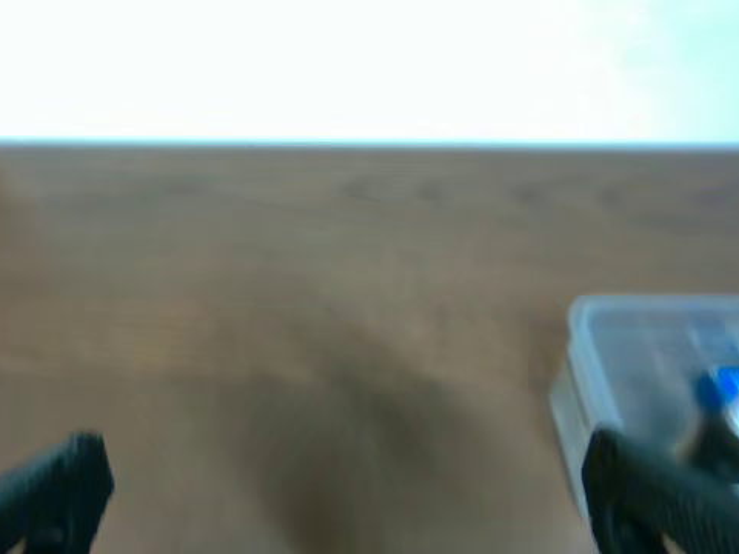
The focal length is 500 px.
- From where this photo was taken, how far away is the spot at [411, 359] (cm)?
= 42.6
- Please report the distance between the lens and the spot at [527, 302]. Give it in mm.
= 472
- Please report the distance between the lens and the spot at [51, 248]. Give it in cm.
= 50.9
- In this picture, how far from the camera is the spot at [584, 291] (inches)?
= 19.0
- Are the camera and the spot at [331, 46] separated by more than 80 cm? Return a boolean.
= false
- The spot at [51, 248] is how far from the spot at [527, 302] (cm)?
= 48.8
